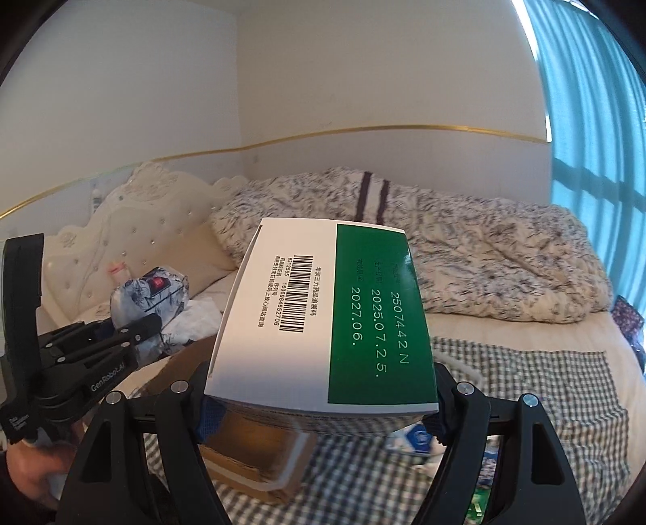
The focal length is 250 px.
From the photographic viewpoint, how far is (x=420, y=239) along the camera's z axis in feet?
2.943

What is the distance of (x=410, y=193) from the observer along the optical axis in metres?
1.060

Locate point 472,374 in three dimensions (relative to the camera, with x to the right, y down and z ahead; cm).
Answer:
(30.7, 21.1, 41.2)

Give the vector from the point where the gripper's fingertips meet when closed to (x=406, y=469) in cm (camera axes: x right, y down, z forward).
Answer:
(12.6, 26.5, 14.5)

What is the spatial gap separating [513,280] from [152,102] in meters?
1.932

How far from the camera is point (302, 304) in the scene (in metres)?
0.092

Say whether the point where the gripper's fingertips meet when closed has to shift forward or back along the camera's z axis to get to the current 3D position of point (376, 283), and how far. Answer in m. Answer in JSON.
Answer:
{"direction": "back", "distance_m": 0.029}

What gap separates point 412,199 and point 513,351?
0.795m

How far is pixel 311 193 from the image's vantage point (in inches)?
41.59

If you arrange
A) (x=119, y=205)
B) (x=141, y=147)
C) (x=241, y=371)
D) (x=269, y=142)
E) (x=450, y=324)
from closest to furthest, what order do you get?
(x=241, y=371) < (x=450, y=324) < (x=119, y=205) < (x=141, y=147) < (x=269, y=142)

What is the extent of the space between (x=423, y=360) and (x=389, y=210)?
102.6 cm

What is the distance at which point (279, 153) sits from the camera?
61.49 inches

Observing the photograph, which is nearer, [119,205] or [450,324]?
[450,324]

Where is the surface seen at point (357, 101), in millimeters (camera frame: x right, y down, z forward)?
(206, -1001, 1210)

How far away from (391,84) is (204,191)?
4.216 ft

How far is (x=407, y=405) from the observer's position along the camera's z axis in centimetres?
6.7

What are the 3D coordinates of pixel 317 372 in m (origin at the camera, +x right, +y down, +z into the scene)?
(-0.002, 0.032, 0.075)

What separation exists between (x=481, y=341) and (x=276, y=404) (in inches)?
24.08

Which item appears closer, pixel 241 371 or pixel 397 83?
pixel 241 371

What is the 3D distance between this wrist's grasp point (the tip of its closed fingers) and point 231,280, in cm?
90.7

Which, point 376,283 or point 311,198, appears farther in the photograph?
point 311,198

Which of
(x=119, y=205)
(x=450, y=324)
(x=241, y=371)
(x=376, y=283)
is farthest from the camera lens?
(x=119, y=205)

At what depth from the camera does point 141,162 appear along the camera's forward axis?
3.352ft

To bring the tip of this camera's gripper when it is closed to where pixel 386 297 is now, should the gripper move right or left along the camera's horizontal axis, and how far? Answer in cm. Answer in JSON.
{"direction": "right", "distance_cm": 2.4}

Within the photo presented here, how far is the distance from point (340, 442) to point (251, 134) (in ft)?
6.233

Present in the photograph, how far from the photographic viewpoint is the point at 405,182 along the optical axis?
1.279m

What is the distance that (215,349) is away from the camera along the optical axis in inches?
3.13
